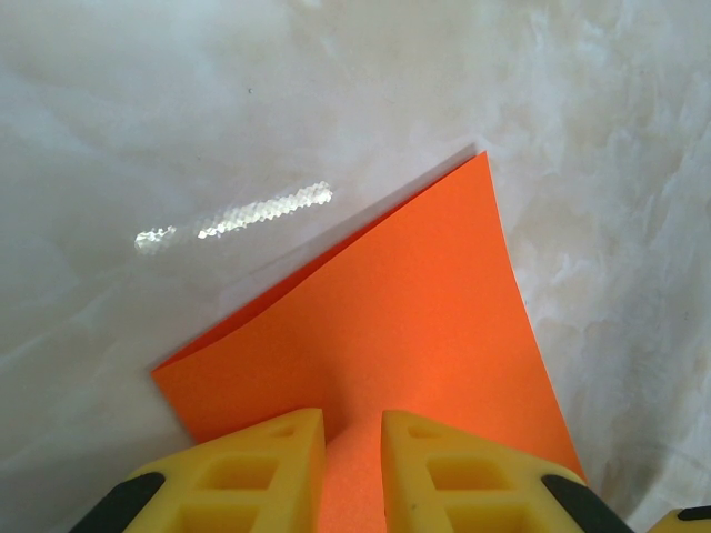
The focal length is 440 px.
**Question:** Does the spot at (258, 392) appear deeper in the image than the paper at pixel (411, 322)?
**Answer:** No.

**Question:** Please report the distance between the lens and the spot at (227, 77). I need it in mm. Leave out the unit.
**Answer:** 79

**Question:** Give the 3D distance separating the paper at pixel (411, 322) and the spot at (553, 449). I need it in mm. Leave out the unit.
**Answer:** 88

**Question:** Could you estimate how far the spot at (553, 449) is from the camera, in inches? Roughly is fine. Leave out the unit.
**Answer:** 6

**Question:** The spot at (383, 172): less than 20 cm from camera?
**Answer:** Yes.

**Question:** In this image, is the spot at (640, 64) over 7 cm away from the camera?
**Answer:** Yes.

